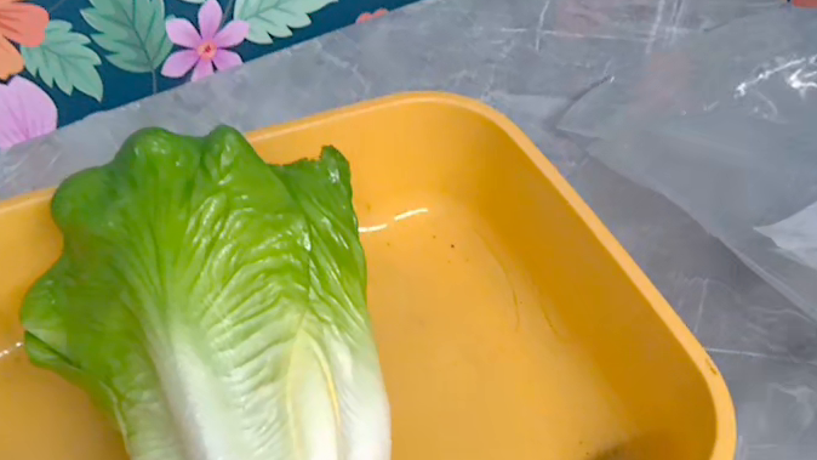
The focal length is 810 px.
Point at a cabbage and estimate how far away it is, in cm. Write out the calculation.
Location: (195, 308)
Opposite edges: (86, 390), (373, 345)
Apparent size = sqrt((373 - 86)^2 + (390 - 345)^2) = 291 px
Actual size: about 11.0 cm
Depth = focal length * actual size / apparent size = 810 * 11.0 / 291 = 30.6 cm
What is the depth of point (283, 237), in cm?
32.1
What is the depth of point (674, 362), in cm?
33.8
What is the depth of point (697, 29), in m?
0.614
